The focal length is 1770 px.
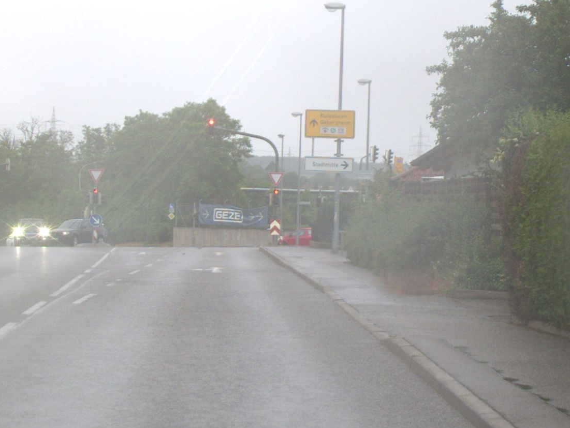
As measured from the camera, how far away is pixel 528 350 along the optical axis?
16.1 m

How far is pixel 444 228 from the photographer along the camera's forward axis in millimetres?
28488

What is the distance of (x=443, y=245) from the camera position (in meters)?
28.2

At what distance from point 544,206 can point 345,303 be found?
686 cm

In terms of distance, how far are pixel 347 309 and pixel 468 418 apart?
37.7 ft

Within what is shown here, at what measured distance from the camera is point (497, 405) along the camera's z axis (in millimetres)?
12016

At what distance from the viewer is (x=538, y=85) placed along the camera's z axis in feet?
83.9

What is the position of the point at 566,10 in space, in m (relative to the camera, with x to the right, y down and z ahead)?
(4.25, -3.05, 26.98)

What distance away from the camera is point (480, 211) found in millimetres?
29291

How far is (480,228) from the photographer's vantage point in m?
28.1

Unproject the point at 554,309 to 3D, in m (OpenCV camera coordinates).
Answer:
(2.80, 0.98, 18.55)

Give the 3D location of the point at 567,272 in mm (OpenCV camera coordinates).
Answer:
(2735, 562, 17333)

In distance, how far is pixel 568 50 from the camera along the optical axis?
25321 millimetres

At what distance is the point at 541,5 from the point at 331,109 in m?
29.1

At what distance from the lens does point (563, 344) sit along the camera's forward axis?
55.2 feet
